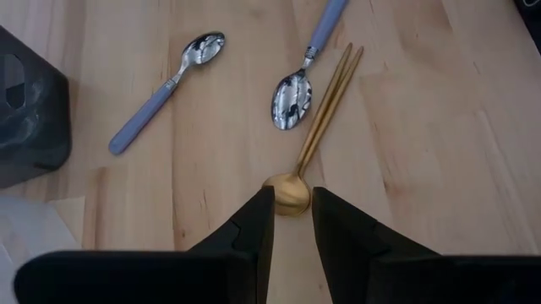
the lavender handle seen at column 326, row 25 sideways correction ... right: 0.042 meters
axial distance tip to the lavender handle seen at column 326, row 25 ... 0.198 meters
gripper line to the lavender handle seen at column 326, row 25, vertical (wrist cam) ... up: 0.083 meters
